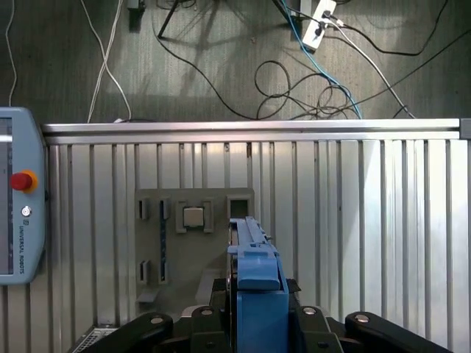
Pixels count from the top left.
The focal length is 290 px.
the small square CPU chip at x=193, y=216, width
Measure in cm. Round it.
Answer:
about 3 centimeters
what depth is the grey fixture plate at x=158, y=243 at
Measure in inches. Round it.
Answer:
about 20 inches
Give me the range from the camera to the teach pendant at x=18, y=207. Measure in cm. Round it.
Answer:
about 48 centimeters
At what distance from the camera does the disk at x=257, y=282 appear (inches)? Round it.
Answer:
about 5 inches
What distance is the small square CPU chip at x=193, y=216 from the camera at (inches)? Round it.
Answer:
about 20 inches
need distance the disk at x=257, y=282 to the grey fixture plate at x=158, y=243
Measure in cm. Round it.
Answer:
about 42 centimeters
